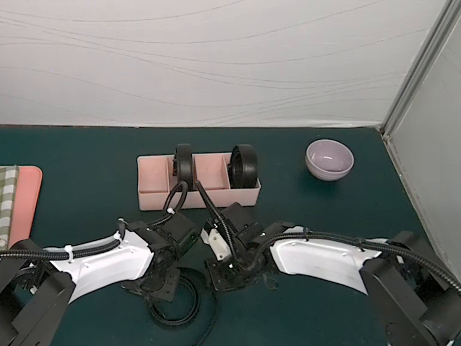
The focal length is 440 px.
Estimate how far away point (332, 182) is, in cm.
112.2
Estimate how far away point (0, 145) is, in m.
1.240
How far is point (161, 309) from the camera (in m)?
0.867
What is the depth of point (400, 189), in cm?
112.2
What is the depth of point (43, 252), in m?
0.527
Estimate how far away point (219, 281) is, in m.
0.834
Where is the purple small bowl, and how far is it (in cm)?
(326, 159), 113.8 cm
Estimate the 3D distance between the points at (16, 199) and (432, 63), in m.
1.078
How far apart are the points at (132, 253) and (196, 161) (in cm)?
51.3
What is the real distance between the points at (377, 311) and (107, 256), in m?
0.338
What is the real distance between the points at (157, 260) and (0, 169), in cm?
63.3
